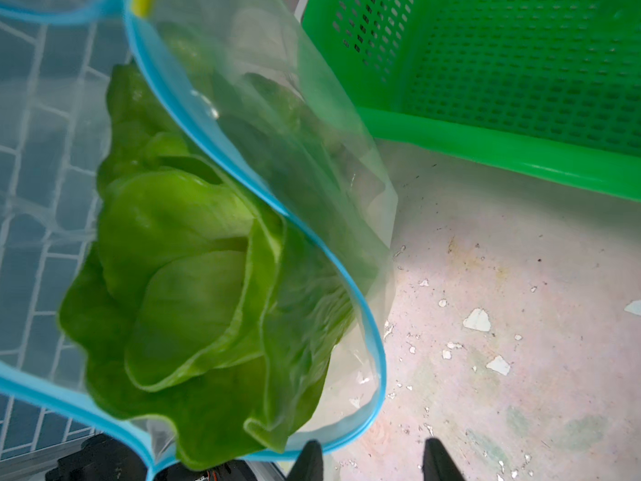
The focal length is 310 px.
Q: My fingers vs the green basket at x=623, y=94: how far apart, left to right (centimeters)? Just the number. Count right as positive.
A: 17.2
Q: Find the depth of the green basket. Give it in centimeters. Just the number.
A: 20.6
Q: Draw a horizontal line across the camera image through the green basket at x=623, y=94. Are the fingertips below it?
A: yes
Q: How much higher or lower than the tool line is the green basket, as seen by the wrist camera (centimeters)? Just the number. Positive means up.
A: 9.8
